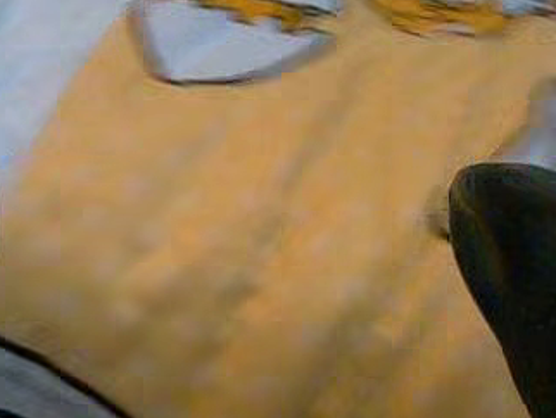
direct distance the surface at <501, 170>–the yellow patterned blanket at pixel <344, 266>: 22.3 cm
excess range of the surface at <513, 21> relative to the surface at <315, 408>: 26.8 cm
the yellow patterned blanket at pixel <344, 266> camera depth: 32.1 cm
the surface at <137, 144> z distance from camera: 36.4 cm
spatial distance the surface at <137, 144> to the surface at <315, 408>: 15.6 cm
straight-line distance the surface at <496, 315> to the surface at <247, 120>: 29.2 cm
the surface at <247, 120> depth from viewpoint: 38.2 cm
